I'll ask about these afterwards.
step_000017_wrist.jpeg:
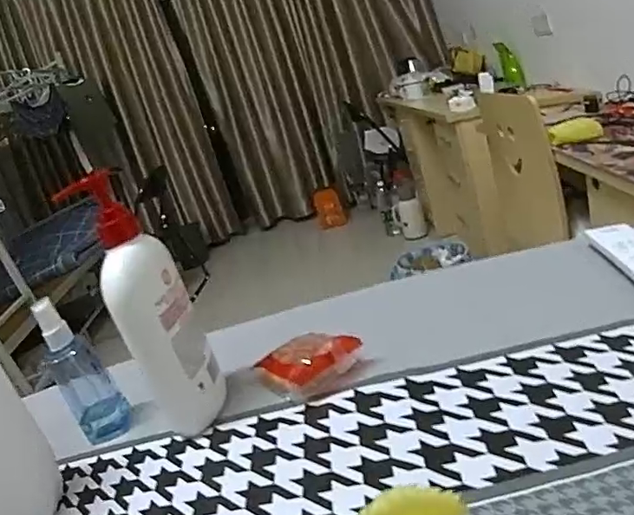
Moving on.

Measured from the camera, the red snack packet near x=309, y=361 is 1.2 ft away.
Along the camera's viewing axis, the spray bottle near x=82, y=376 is 1.3 ft out.
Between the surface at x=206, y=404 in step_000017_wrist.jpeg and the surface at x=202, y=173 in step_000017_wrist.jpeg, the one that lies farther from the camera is the surface at x=202, y=173 in step_000017_wrist.jpeg.
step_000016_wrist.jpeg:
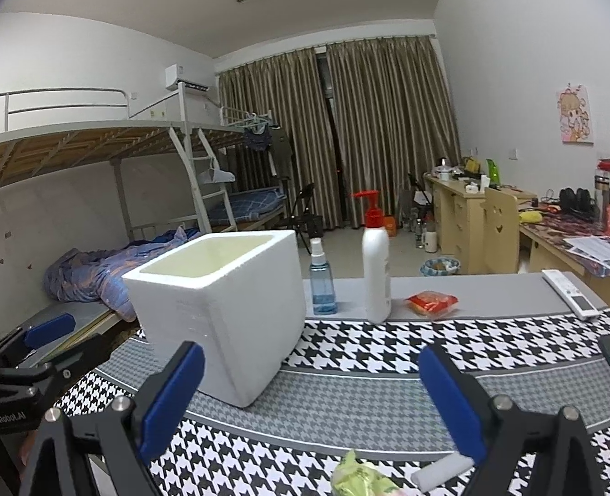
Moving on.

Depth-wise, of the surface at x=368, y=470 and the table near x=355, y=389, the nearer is the surface at x=368, y=470.
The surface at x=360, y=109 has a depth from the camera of 11.1 ft.
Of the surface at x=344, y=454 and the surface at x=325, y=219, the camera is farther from the surface at x=325, y=219.
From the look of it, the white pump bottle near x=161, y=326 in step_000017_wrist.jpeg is 1.1 ft from the camera.
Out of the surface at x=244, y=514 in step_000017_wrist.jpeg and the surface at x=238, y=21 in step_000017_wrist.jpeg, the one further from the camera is the surface at x=238, y=21 in step_000017_wrist.jpeg.
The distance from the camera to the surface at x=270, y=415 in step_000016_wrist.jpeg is 0.9 ft.
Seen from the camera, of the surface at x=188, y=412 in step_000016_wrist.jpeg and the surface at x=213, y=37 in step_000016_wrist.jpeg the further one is the surface at x=213, y=37 in step_000016_wrist.jpeg.
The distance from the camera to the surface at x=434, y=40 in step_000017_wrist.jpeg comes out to 11.4 ft.
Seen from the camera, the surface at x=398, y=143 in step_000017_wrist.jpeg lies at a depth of 10.1 ft.
